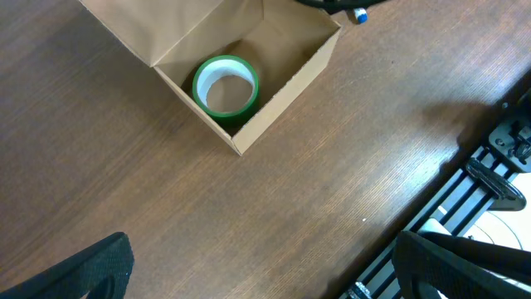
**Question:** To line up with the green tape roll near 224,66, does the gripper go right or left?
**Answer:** Left

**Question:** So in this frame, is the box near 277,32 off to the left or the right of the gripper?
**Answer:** Right

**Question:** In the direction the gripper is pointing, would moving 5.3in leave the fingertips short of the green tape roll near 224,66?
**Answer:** Yes

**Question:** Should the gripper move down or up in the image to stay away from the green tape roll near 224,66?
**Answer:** Down

